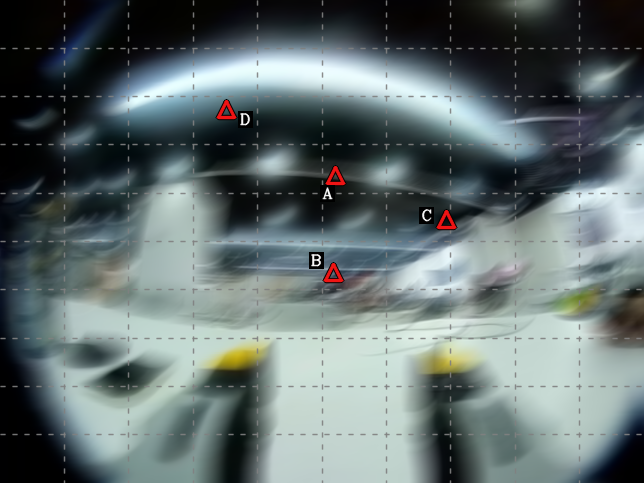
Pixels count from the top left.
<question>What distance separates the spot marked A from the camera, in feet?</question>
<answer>11.6</answer>
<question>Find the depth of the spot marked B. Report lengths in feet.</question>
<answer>20.4</answer>
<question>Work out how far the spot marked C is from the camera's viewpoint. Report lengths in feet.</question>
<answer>16.2</answer>
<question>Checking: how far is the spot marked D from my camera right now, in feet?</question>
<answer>6.3</answer>
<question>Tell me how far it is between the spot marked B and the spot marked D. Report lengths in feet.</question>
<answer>16.6</answer>
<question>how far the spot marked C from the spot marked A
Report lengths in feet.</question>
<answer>10.5</answer>
